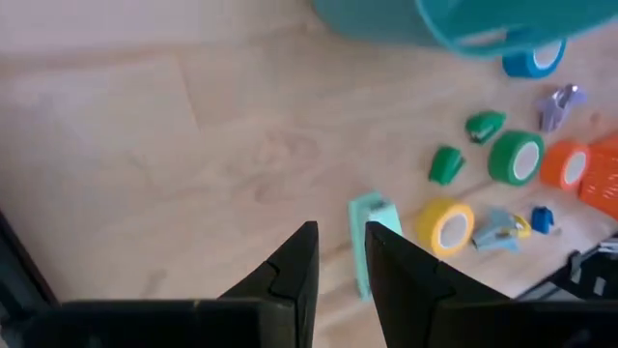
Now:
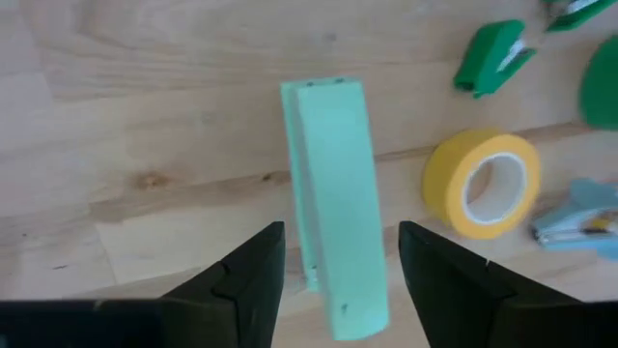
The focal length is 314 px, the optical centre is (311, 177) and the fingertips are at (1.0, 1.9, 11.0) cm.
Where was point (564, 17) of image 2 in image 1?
[477, 139]
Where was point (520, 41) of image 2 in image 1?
[459, 156]
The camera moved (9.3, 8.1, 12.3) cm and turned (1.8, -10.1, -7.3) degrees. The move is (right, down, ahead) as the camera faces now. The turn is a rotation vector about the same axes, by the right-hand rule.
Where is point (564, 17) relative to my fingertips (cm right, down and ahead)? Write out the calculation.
In image 1: (477, 139)
Lens distortion: small
Without the rotation = (477, 139) rotated by (-1.8, 10.1, 7.3) degrees = (559, 173)
Parallax in y = 173 - 17 = 156 px
Pixels from centre = 173 - 177 = -4 px
Depth = (focal length * move down - pixels from centre * move ahead) / parallax = (314 * 8.1 - (-4) * 12.3) / 156 = (2543.4 - (-49.2)) / 156 = 2592.6 / 156 = 16.6 cm
Right of the camera ≈ 13.6 cm
Down from the camera ≈ -8.5 cm
Offset = (right, down, depth) - fingertips = (13.6, -8.5, 16.6) - (1.0, 1.9, 11.0) = (12.6, -10.4, 5.6) cm
Would the fingertips close on that exact spot? no
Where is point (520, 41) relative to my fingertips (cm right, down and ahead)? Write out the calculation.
In image 1: (459, 156)
Lens distortion: small
Without the rotation = (459, 156) rotated by (-1.8, 10.1, 7.3) degrees = (534, 189)
Parallax in y = 189 - 41 = 148 px
Pixels from centre = 189 - 177 = 12 px
Depth = (focal length * move down - pixels from centre * move ahead) / parallax = (314 * 8.1 - 12 * 12.3) / 148 = (2543.4 - 147.6) / 148 = 2395.8 / 148 = 16.2 cm
Right of the camera ≈ 11.0 cm
Down from the camera ≈ -7.1 cm
Offset = (right, down, depth) - fingertips = (11.0, -7.1, 16.2) - (1.0, 1.9, 11.0) = (10.0, -9.0, 5.2) cm
Would the fingertips close on that exact spot? no
